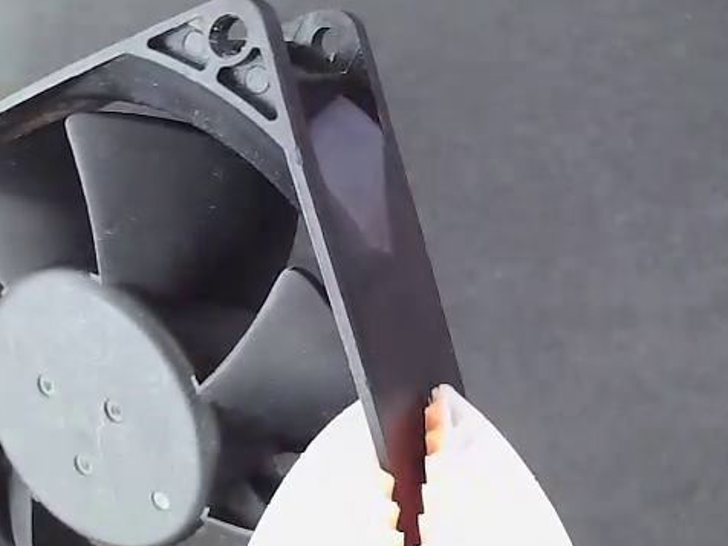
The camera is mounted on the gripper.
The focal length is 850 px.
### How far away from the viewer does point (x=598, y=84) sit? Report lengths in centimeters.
30.3 cm

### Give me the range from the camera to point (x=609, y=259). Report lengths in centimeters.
30.2 cm

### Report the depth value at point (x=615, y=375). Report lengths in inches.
11.8 in

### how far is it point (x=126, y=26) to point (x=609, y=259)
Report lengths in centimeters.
24.4 cm

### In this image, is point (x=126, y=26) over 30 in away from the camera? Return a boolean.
False

